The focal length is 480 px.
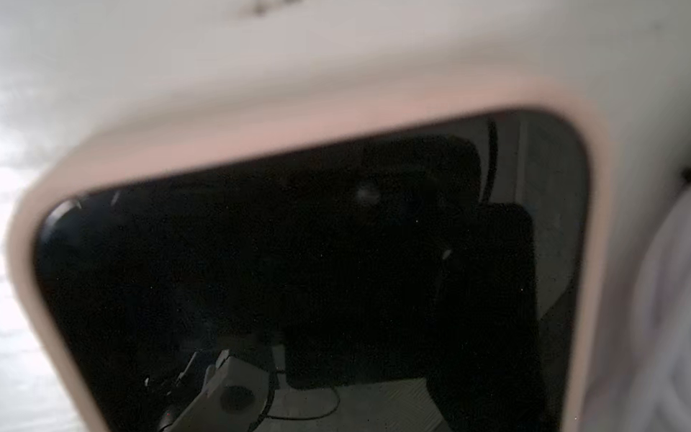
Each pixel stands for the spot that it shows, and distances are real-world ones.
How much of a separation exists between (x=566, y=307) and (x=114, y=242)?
6.3 centimetres

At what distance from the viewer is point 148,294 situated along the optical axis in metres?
0.062

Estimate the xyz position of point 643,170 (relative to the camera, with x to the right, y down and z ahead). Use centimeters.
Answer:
(4.4, -0.6, 7.5)

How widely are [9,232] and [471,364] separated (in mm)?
67

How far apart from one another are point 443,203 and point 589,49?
0.087 feet

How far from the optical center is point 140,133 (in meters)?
0.062

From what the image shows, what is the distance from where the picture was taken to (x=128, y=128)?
0.062 meters

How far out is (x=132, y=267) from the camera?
0.199ft

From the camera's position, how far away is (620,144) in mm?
73

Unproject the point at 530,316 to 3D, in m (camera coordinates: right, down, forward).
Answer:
(0.027, 0.014, 0.071)

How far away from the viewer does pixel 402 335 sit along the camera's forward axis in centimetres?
7.0

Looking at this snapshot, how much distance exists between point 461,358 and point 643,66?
0.145ft

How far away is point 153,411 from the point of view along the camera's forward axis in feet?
0.224

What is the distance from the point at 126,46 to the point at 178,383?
42mm

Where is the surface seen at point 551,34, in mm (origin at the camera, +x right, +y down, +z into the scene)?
(26, -21, 65)

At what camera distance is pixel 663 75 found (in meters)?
0.070

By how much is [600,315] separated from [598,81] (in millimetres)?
38

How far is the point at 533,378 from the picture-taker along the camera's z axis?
7.6 centimetres
